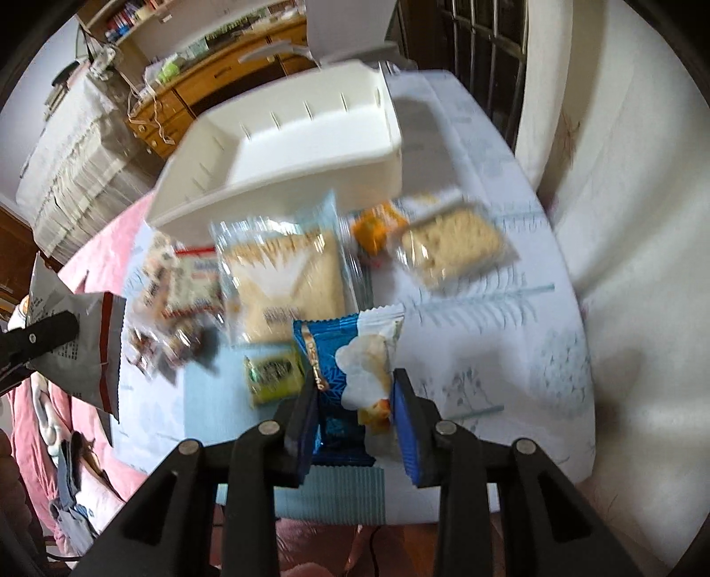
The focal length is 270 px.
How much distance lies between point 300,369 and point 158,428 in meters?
0.239

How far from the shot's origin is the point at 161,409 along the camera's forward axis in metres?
0.266

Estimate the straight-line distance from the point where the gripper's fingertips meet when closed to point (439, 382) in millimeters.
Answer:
114

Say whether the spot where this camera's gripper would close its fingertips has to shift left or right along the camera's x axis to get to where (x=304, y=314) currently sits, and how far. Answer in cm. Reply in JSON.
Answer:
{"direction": "left", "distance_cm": 4.5}

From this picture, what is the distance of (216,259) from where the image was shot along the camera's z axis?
0.273m

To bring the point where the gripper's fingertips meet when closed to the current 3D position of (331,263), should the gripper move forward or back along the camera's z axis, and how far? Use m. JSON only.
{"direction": "forward", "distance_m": 0.087}

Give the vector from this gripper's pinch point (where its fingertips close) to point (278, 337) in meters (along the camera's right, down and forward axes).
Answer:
(-0.071, -0.008, 0.108)

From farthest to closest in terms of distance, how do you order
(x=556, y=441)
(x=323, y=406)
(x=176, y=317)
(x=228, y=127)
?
1. (x=228, y=127)
2. (x=176, y=317)
3. (x=556, y=441)
4. (x=323, y=406)

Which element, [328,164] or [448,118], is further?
[448,118]

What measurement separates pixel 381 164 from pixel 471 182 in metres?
0.129

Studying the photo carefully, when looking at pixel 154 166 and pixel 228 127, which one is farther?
pixel 154 166

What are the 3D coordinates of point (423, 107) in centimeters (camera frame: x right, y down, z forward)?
(10.3, -30.7, 32.9)

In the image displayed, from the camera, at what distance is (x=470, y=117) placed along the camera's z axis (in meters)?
0.306

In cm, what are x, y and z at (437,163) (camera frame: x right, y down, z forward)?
(9.8, -17.2, 28.6)

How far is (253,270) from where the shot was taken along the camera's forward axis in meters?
0.231

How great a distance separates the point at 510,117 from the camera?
1.519 ft

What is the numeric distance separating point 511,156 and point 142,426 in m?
0.623

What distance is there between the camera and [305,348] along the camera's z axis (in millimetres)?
113

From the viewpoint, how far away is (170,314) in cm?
23.9

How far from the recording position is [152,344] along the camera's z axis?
0.884 feet

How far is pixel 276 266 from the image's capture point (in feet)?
0.732

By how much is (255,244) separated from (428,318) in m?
0.166

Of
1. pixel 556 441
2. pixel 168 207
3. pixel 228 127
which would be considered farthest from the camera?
pixel 228 127

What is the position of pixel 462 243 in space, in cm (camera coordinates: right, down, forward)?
(9.1, -5.4, 21.7)

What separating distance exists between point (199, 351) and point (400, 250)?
0.816 feet

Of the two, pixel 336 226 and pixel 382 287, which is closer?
pixel 336 226

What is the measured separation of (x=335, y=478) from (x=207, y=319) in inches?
8.38
